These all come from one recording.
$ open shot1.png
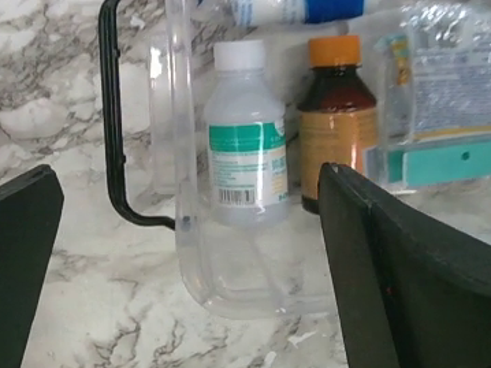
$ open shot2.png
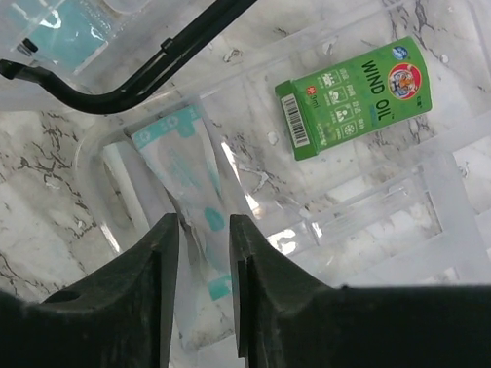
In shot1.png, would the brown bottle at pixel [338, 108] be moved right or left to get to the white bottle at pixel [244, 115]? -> left
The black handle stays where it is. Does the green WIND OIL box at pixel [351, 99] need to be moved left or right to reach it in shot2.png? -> left
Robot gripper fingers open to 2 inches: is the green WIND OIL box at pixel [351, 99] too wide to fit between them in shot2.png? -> no
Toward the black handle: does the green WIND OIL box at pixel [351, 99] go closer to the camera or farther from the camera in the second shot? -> closer
